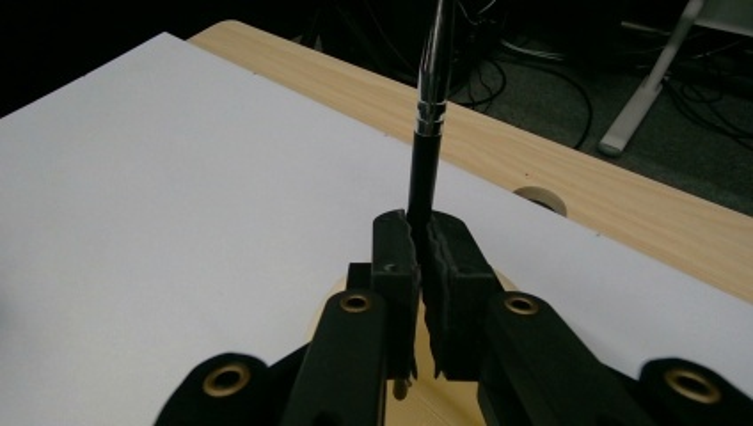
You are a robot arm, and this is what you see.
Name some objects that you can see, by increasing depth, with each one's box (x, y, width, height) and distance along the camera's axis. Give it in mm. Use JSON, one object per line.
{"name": "black cable", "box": [662, 80, 91, 69], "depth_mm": 1277}
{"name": "white metal furniture leg", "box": [598, 0, 107, 156], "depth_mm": 1337}
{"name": "black cable", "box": [680, 51, 45, 54], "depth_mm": 1486}

